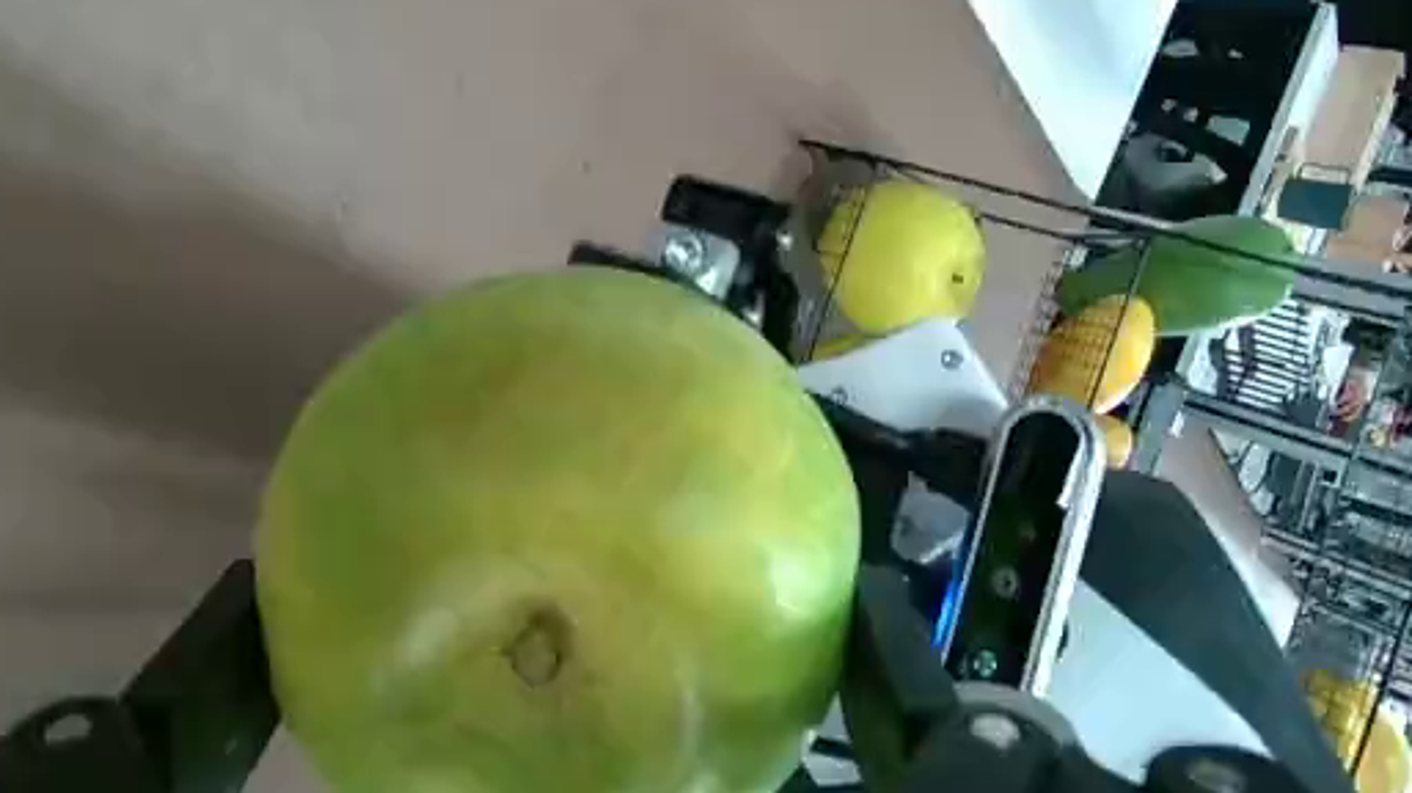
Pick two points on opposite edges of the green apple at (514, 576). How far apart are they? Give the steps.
True span ≈ 7.2 cm
Edges: (257, 576), (854, 576)
Apparent span = 854 − 257 = 597 px
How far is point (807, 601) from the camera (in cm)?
12.3
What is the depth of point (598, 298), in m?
0.13
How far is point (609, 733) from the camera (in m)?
0.11
